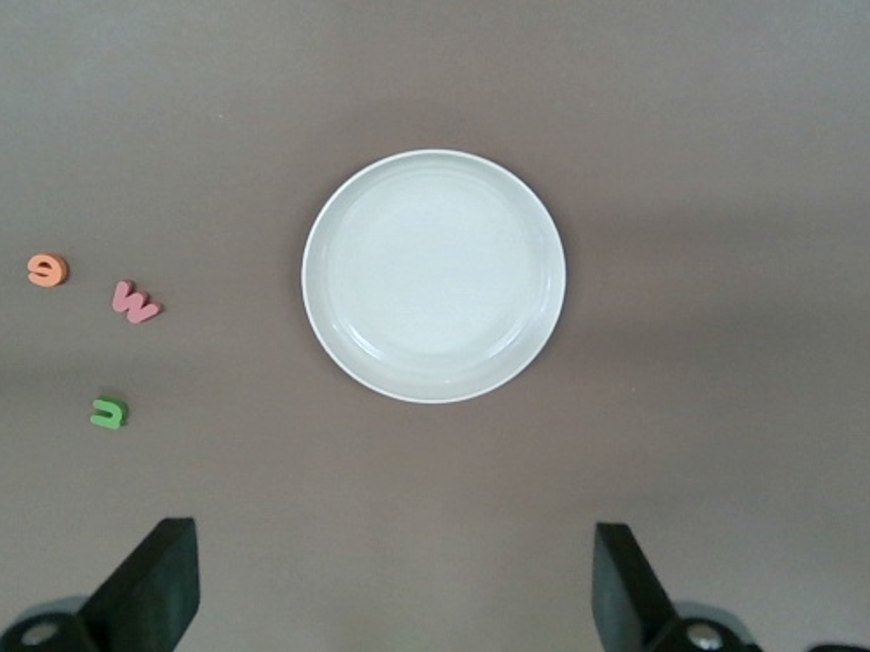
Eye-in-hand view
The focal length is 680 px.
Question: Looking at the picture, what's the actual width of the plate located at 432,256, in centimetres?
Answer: 19.8 centimetres

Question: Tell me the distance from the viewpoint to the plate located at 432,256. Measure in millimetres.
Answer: 522 millimetres

